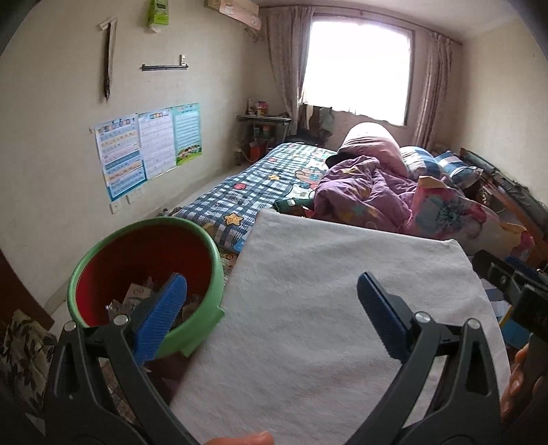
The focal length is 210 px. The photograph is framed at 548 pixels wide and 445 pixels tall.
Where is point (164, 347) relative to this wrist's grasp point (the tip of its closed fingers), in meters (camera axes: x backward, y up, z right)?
(-0.037, -0.103, -0.113)

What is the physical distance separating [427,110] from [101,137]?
130.53 inches

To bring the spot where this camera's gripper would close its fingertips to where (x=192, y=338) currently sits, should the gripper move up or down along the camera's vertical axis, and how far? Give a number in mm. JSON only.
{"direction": "down", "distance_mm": 100}

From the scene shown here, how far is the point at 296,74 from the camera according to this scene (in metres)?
2.30

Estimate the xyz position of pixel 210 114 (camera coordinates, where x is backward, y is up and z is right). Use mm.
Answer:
(-2100, 1119, -697)

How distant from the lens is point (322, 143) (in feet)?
8.96

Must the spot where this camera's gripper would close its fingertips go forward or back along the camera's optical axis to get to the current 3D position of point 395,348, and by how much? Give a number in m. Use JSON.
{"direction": "back", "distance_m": 0.070}

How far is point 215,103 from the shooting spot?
211.1 cm

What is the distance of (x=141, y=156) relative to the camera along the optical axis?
1.42 meters

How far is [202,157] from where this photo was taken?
220.3 centimetres

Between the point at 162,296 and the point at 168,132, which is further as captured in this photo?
the point at 168,132

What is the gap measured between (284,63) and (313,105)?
0.72 m

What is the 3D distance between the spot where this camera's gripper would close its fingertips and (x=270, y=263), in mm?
214

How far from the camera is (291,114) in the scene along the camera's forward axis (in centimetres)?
263.9

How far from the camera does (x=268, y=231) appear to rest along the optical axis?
40.9 centimetres

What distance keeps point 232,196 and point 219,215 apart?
0.703ft

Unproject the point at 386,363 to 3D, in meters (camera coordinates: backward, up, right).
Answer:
(-0.191, -0.189, 0.145)

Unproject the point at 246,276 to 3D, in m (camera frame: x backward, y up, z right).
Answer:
(-0.312, -0.094, -0.041)

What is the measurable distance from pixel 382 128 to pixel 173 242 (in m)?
2.12

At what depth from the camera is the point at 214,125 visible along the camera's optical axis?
223.7 cm

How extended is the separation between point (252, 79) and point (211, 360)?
3.25m

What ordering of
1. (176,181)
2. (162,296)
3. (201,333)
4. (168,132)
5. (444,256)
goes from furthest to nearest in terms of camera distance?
(176,181) → (168,132) → (444,256) → (201,333) → (162,296)

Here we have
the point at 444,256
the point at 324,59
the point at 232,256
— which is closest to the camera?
the point at 444,256

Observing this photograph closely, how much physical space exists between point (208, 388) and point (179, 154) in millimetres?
2036

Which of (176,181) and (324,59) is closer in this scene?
(176,181)

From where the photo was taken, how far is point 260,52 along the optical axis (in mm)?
2361

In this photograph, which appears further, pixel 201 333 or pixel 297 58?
pixel 297 58
